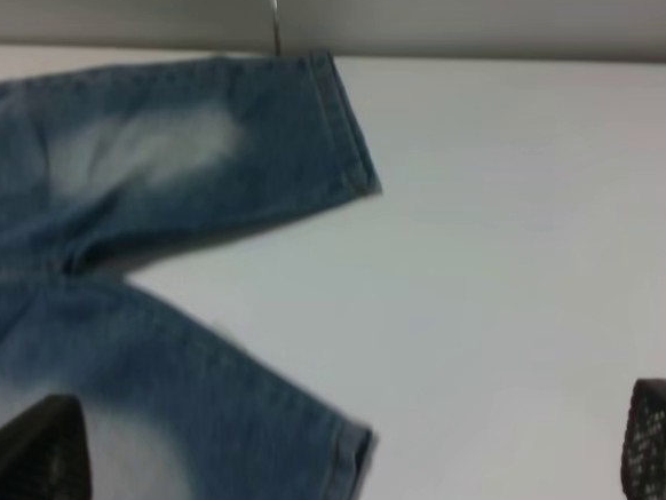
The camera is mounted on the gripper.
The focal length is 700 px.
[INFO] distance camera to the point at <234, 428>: 0.428 m
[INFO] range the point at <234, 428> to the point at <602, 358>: 0.241 m
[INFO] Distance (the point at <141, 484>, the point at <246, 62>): 0.383 m
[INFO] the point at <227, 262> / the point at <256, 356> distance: 0.081 m
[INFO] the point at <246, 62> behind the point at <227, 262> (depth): 0.132 m
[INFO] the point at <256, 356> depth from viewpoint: 0.459 m
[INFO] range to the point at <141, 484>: 0.410 m
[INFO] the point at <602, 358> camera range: 0.456 m
